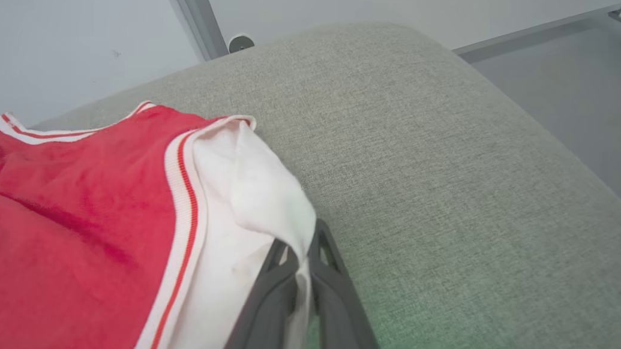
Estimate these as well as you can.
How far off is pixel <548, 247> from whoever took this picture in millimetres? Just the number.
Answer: 159
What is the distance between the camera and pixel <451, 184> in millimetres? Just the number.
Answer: 188
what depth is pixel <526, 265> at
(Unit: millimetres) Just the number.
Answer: 154
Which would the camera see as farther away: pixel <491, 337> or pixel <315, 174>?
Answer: pixel <315, 174>
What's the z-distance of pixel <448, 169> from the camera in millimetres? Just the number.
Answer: 195
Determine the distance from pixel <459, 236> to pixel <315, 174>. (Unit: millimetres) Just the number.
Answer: 93
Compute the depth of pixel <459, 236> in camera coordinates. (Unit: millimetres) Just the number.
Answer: 166
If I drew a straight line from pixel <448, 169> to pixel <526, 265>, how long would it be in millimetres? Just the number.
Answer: 69
